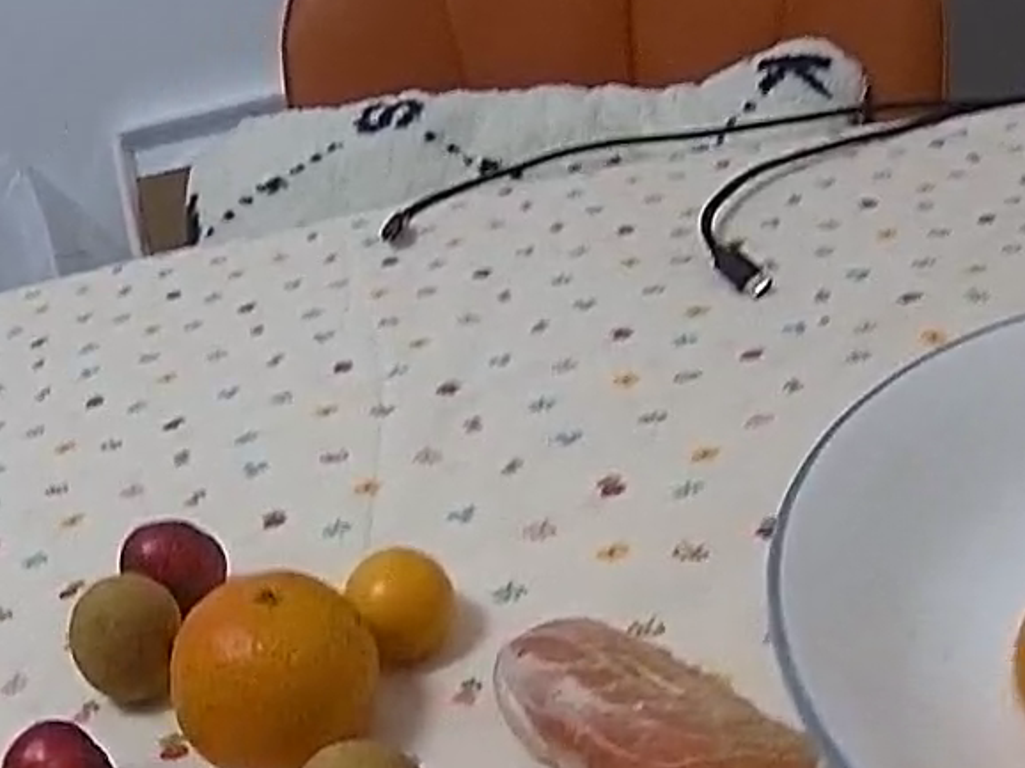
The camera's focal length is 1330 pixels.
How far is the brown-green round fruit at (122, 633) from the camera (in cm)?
29.6
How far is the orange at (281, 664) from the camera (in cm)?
25.7
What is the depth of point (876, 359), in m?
0.347
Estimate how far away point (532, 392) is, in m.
0.379
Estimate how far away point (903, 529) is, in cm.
24.4
